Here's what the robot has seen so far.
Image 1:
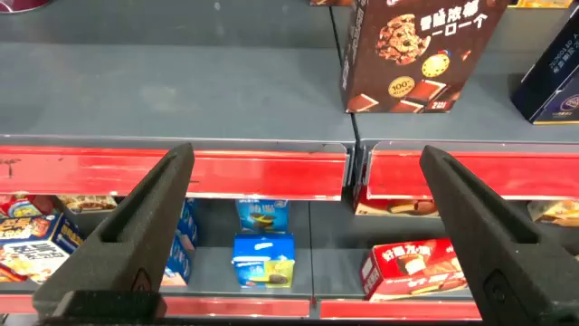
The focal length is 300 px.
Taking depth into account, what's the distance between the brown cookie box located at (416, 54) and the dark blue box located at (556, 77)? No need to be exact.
11cm.
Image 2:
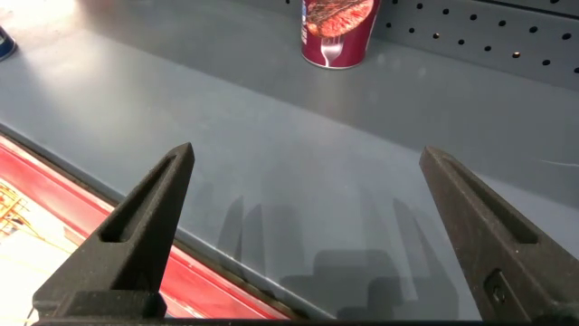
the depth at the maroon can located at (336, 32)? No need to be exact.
27cm.
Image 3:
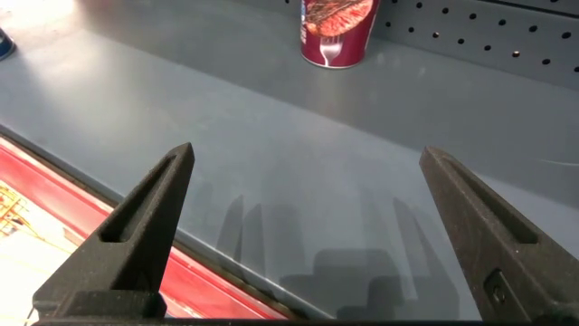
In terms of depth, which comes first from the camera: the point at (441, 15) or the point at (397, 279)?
The point at (397, 279).
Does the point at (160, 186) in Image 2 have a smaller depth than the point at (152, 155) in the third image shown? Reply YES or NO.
YES.
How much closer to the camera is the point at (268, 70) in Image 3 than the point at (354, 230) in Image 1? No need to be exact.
33cm.
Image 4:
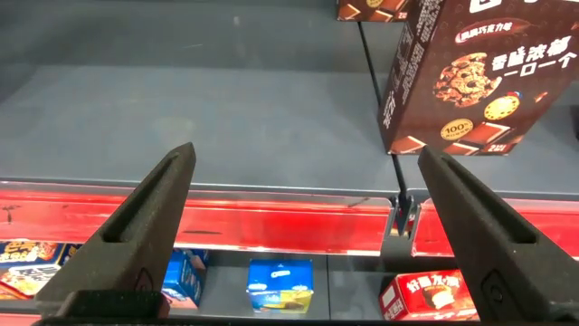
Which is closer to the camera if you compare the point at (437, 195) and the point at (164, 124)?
The point at (437, 195).
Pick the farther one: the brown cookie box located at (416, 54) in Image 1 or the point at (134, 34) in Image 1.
The point at (134, 34) in Image 1.
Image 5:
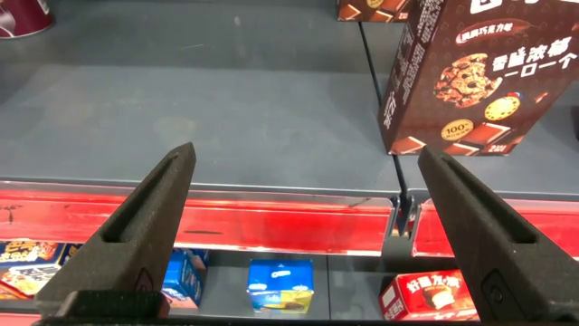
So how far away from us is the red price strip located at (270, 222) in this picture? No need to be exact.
20cm.
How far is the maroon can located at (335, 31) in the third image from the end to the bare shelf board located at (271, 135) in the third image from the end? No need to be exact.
11cm.
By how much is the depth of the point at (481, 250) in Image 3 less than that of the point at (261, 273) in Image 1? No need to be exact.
42cm.
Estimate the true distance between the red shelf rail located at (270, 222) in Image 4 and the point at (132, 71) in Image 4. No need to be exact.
21cm.
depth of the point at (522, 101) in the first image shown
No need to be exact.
25cm.
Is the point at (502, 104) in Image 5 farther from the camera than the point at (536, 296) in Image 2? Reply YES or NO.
YES.
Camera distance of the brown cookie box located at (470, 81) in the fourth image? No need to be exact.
17cm.
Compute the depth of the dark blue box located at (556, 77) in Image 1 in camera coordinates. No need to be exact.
22cm.
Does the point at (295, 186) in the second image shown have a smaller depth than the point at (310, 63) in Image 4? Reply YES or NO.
YES.
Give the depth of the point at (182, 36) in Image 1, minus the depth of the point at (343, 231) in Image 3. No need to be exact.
14cm.
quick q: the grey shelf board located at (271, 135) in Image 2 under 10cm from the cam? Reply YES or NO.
NO.
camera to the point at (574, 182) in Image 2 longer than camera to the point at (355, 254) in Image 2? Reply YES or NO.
YES.
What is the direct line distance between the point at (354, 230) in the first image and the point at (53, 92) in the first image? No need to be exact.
54cm.
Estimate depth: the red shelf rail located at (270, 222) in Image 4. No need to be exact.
20cm.
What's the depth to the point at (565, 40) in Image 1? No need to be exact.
21cm.
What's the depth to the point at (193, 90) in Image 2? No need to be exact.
27cm.
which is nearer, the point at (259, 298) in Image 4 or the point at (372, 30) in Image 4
The point at (372, 30) in Image 4.
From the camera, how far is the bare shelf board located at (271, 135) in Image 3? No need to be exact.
24cm.
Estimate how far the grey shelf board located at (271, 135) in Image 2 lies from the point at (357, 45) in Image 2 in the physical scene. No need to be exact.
13cm.
